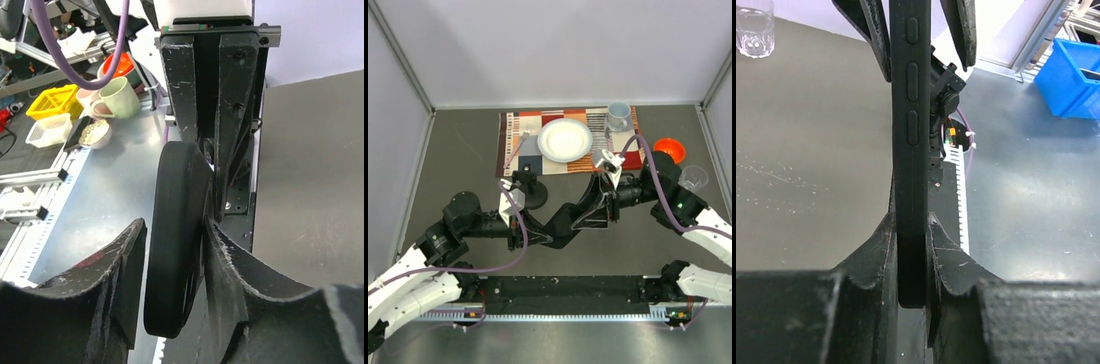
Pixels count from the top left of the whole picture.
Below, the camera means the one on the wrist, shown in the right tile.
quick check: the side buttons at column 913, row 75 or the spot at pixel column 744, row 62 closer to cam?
side buttons at column 913, row 75

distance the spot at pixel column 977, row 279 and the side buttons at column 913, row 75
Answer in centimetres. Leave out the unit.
6.0

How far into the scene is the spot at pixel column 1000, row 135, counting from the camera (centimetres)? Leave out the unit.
63.0

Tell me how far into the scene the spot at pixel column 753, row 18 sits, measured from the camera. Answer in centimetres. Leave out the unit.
50.9

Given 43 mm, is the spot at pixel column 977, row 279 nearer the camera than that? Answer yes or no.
No

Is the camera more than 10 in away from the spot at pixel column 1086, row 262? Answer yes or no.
Yes

